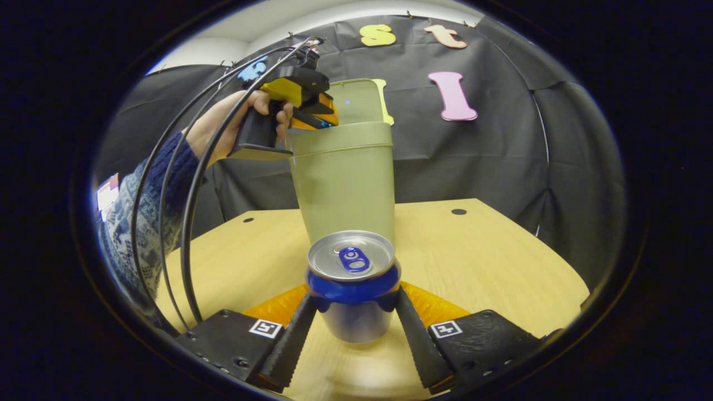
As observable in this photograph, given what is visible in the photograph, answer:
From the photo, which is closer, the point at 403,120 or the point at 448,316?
the point at 448,316

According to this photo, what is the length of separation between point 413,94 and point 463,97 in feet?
0.740

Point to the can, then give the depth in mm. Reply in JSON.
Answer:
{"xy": [352, 283], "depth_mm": 97}

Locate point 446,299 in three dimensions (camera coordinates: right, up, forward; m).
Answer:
(0.135, -0.161, 0.213)

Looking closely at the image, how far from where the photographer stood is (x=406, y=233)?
0.459 metres

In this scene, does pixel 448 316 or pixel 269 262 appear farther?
pixel 269 262

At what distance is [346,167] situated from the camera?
29.4 cm

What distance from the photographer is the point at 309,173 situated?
1.002ft

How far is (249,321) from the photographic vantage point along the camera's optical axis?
62mm

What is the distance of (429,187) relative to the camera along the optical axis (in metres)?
0.709

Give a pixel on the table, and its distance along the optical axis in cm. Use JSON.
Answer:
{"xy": [479, 250], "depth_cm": 31.4}

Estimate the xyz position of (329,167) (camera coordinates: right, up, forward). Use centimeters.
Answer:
(-5.0, 7.7, 29.7)

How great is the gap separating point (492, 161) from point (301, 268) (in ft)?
2.701

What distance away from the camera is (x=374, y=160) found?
11.25 inches

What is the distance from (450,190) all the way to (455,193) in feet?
0.099

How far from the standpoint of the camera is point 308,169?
30.2 centimetres

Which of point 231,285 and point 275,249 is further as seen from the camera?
point 275,249

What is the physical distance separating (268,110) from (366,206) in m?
0.238

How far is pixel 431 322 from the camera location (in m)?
0.075
